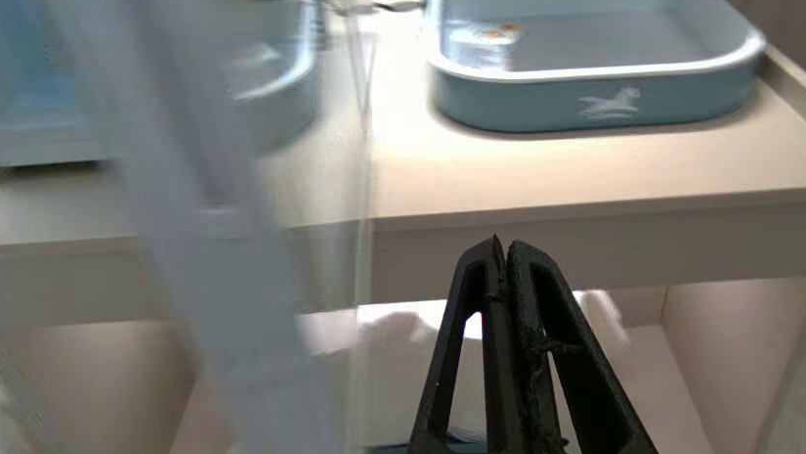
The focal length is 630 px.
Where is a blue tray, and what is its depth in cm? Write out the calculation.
Pixel: (596, 87)
Endpoints: (426, 61), (760, 33)
Span in pixels = √((760 − 426)² + (61 − 33)²) = 335 px
Physical span ≈ 34.2 cm
Depth = focal length × physical span ÷ span in pixels = 630 × 34.2 ÷ 335 = 64.3 cm
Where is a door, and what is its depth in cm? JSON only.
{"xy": [216, 185], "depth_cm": 19.5}
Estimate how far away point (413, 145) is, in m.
0.621
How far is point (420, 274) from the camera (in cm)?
57.2
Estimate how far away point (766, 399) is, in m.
0.727
